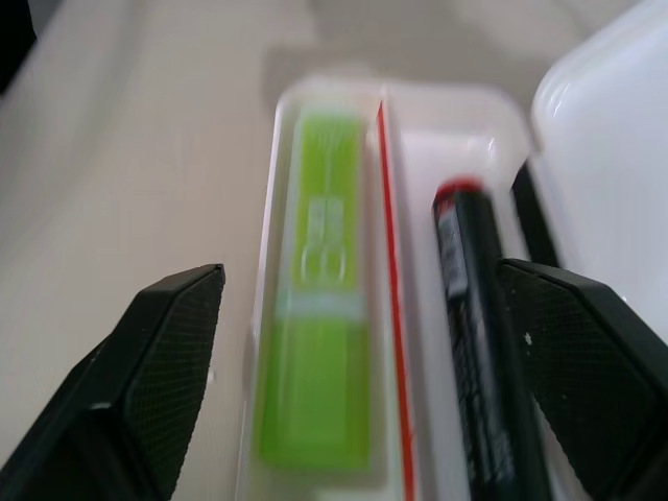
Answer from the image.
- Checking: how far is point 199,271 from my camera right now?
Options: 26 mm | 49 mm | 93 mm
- 93 mm
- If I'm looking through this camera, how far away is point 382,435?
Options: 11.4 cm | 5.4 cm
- 11.4 cm
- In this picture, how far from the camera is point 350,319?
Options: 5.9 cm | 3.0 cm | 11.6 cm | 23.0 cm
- 11.6 cm
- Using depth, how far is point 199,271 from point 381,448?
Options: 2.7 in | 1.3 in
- 2.7 in
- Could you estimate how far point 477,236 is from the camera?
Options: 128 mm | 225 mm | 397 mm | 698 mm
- 128 mm
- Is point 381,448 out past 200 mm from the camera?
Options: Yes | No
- No
